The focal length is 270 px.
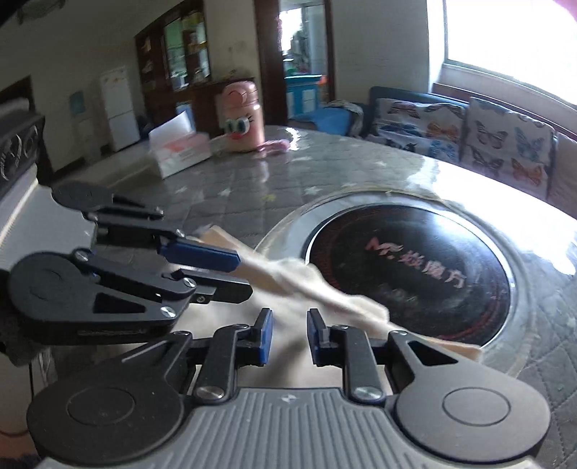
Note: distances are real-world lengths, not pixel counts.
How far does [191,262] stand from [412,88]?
6.810 ft

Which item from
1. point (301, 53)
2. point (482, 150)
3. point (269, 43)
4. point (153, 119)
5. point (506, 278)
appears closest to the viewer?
point (506, 278)

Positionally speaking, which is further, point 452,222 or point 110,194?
point 452,222

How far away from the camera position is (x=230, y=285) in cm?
16.9

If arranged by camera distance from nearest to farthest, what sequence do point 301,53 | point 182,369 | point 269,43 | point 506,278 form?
point 182,369
point 506,278
point 269,43
point 301,53

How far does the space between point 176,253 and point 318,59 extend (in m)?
4.595

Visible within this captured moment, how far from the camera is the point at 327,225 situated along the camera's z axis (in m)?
0.319

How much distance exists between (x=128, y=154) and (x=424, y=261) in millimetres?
4362

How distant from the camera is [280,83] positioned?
2.469 m

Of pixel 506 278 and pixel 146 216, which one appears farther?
pixel 506 278

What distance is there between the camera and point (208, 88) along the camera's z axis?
2.120m

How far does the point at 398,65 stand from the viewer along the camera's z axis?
4.968 ft

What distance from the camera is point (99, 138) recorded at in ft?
11.384

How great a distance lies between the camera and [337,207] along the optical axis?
349mm

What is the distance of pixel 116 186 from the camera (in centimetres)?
48.9

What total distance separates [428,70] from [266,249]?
6.548 ft

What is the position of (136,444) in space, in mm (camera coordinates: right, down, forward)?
(-29, 37, 35)

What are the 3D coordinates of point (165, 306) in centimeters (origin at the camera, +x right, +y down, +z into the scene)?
(-6.4, 2.9, 12.6)

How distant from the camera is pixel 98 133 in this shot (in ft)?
11.244

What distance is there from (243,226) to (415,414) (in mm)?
298

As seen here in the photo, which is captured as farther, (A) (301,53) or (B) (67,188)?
(A) (301,53)

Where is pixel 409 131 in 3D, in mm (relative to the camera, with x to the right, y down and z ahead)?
(769, -755, 1456)

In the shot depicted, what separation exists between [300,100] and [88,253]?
3.666 metres
